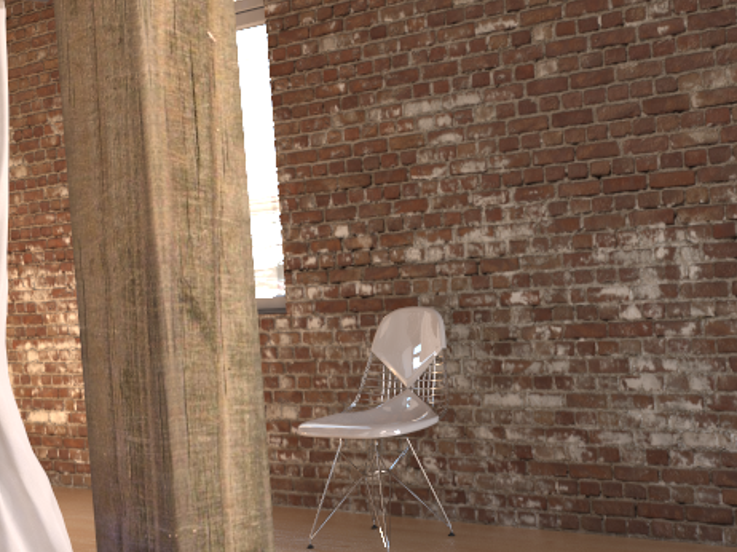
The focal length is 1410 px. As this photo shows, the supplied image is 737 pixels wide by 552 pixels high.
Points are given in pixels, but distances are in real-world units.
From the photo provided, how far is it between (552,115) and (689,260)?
78 cm

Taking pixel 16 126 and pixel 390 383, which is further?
pixel 16 126

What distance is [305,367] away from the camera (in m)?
6.27

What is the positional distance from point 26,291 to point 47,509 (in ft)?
10.3

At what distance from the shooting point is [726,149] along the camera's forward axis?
4916mm

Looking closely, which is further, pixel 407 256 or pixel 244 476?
pixel 407 256

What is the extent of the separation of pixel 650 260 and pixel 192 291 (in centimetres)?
256

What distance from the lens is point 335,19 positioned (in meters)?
6.03

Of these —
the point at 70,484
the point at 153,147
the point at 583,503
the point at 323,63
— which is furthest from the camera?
the point at 70,484

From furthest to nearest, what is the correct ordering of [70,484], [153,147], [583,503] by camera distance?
1. [70,484]
2. [583,503]
3. [153,147]

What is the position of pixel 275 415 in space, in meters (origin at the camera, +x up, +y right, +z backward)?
(-0.64, -0.42, -6.41)

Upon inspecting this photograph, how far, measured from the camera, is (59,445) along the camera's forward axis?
7480mm

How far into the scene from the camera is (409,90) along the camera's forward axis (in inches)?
228

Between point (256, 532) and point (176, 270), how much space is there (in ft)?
2.02

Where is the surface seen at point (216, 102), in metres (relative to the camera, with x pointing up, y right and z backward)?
(0.38, -0.33, -3.06)

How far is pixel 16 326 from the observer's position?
7.67m

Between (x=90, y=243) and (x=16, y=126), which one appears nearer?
(x=90, y=243)

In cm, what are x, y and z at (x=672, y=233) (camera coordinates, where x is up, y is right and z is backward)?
(15, 108, -507)

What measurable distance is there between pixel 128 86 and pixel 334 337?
3.30 metres

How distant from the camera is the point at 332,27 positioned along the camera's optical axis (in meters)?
6.05

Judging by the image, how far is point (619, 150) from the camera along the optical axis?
5.18 metres

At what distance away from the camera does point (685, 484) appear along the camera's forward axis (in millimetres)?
5094

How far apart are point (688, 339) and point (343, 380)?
166cm
